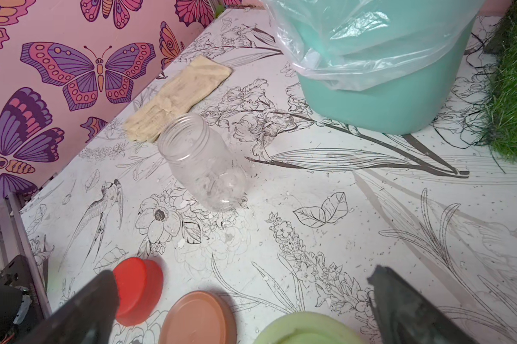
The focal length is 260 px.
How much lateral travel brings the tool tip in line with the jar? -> 4.7 cm left.
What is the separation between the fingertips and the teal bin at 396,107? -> Approx. 28.1 cm.
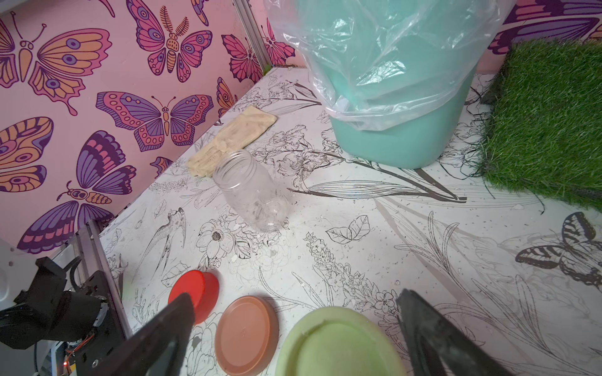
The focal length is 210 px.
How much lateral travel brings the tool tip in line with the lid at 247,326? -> 6.3 cm left.
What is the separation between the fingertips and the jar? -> Approx. 21.4 cm.
